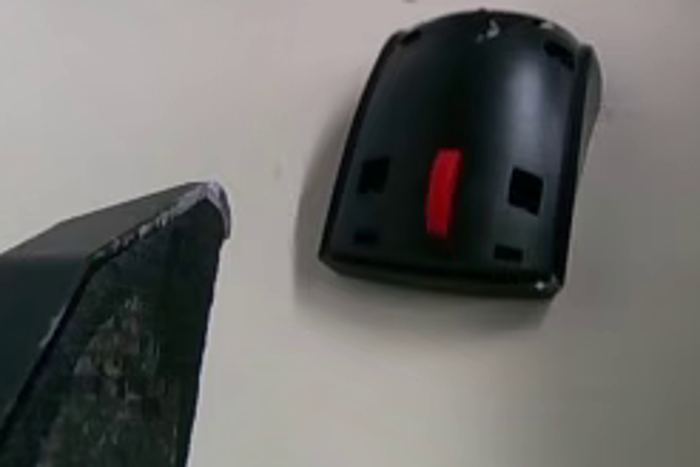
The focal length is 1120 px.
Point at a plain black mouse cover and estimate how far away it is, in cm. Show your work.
Location: (456, 180)
Edge pixels: (353, 128), (579, 173)
Apparent size = √((579 - 353)² + (173 - 128)²) = 230 px
Real size ≈ 5.6 cm
Distance from the camera = focal length · real size / apparent size = 1120 · 5.6 / 230 = 27.3 cm
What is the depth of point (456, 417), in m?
0.237
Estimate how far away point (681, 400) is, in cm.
23.8
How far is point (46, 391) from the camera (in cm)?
6.5
